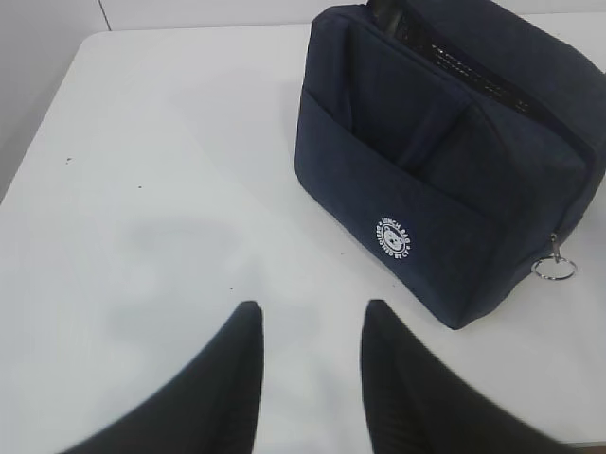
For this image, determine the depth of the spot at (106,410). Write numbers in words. three hundred twenty-nine millimetres
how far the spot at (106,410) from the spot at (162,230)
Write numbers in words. one hundred sixty-one millimetres
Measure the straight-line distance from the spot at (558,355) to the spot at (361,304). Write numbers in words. one hundred forty-nine millimetres
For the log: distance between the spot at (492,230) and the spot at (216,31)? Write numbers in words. five hundred seventeen millimetres
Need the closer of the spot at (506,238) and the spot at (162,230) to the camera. the spot at (506,238)
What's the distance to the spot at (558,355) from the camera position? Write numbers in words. three hundred fifty-one millimetres
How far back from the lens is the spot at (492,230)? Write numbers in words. two hundred ninety-six millimetres
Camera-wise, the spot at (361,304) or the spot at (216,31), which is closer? the spot at (361,304)
